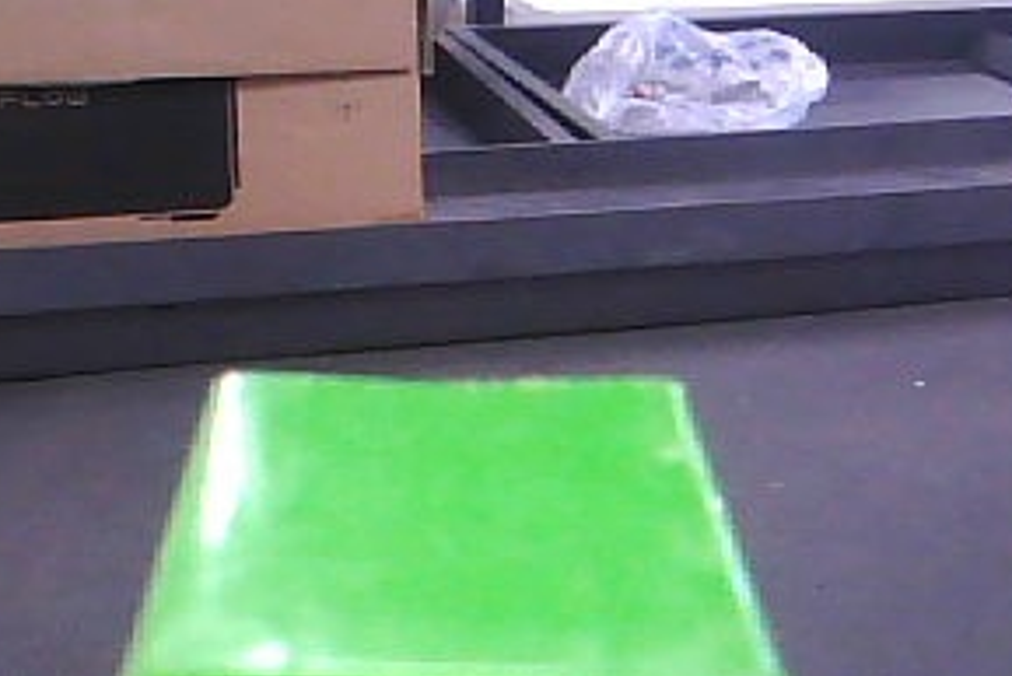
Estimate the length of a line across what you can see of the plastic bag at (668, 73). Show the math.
Actual span ≈ 26.2 cm
Edges: (572, 73), (828, 73)
Apparent span = 828 - 572 = 256 px
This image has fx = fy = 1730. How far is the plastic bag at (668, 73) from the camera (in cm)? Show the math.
Distance = focal length * actual span / apparent span = 1730 * 26.2 / 256 = 177.1 cm
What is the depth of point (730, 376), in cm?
95.6
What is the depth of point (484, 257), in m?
0.97
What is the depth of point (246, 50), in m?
0.93
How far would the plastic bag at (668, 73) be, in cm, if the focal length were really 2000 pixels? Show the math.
Distance = focal length * actual span / apparent span = 2000 * 26.2 / 256 = 204.7 cm
